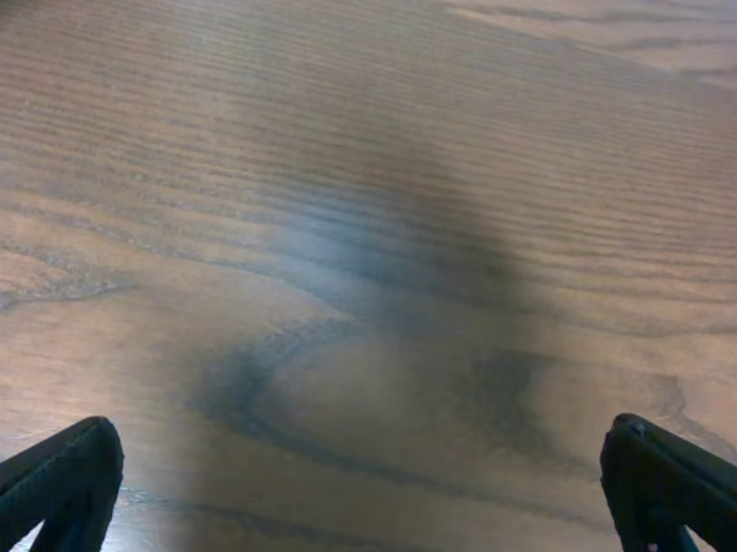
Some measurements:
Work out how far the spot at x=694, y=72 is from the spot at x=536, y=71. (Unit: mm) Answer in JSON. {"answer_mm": 106}
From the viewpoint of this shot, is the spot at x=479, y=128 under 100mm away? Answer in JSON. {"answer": false}
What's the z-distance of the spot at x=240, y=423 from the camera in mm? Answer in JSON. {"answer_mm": 162}
